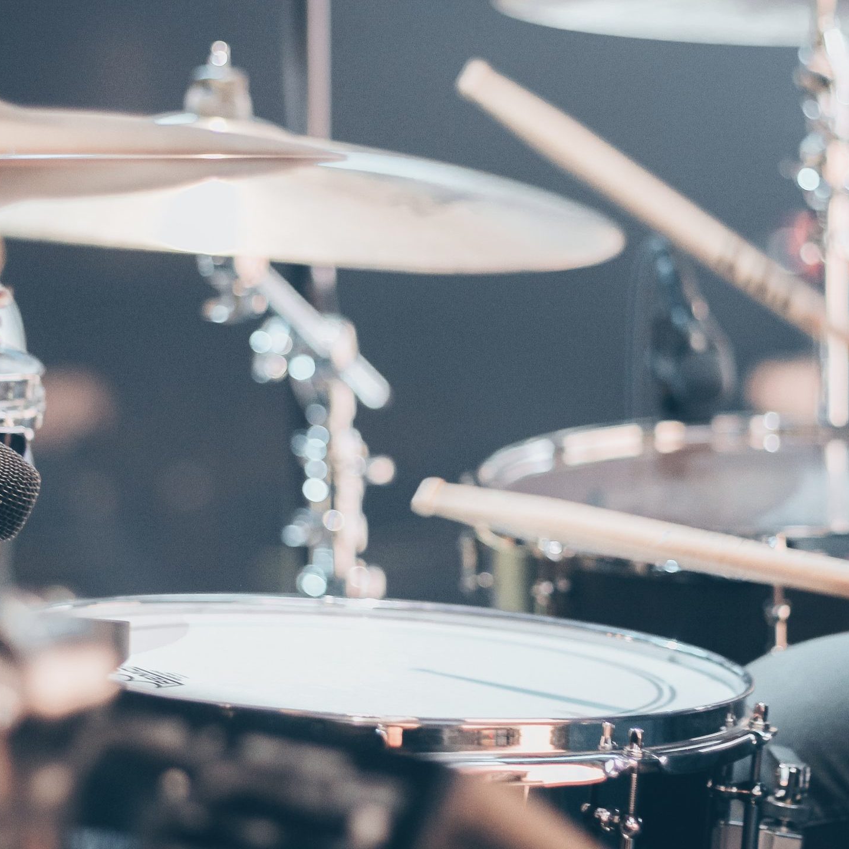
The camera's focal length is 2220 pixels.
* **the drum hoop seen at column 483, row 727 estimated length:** 31.5 cm
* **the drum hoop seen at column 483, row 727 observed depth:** 99.5 cm
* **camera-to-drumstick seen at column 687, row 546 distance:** 117.7 cm
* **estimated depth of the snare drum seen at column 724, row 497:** 158.0 cm
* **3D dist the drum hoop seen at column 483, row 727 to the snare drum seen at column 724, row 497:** 61.9 cm
